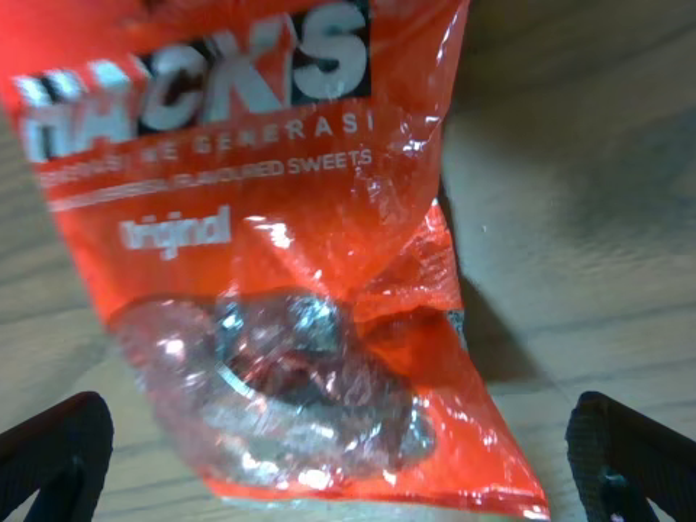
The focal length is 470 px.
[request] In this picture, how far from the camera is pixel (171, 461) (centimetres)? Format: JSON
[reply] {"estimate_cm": 18.2}
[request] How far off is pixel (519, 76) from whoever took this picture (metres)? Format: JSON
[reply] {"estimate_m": 0.109}
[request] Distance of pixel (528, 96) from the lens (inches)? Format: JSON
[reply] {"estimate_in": 4.4}
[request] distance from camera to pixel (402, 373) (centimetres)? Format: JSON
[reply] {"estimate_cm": 11.1}
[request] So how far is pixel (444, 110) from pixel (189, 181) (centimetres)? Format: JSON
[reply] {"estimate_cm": 5.2}
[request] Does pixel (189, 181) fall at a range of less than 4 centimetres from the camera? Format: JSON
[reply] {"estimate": false}
